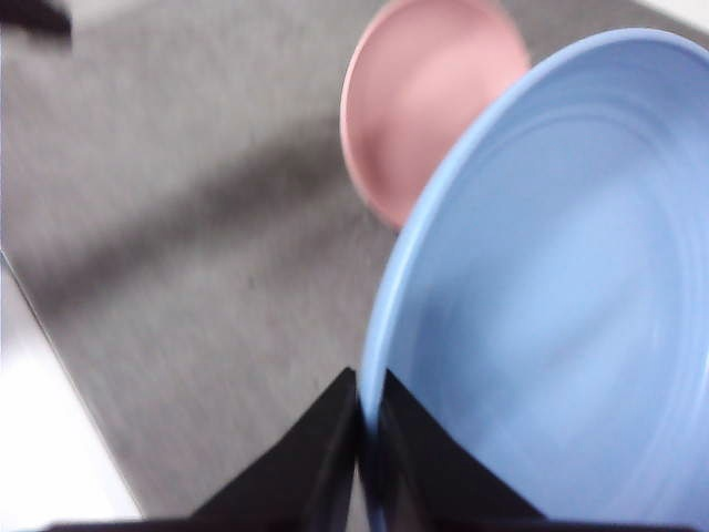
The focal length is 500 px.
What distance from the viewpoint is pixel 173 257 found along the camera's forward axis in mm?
458

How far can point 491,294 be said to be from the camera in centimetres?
14.7

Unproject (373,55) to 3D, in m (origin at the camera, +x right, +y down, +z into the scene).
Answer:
(0.008, -0.158, 0.380)

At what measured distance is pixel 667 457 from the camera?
185 millimetres

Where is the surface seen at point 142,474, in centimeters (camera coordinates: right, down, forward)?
(-15.6, 14.9, 35.4)

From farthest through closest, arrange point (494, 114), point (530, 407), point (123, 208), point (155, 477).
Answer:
point (123, 208), point (155, 477), point (530, 407), point (494, 114)

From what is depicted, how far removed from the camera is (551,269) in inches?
6.21

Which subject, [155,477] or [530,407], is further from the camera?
[155,477]

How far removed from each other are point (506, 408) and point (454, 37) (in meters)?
0.325

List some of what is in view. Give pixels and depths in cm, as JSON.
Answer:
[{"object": "pink plate", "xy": [427, 100], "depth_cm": 40.7}]

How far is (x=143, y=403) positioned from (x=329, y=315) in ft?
0.517

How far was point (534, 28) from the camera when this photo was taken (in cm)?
63.2

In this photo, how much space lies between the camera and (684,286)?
18.7cm

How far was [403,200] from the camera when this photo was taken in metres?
0.405

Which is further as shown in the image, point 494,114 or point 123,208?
point 123,208

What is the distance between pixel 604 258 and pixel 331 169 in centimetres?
37.6

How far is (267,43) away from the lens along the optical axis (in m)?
0.635

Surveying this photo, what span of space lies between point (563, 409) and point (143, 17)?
0.732m
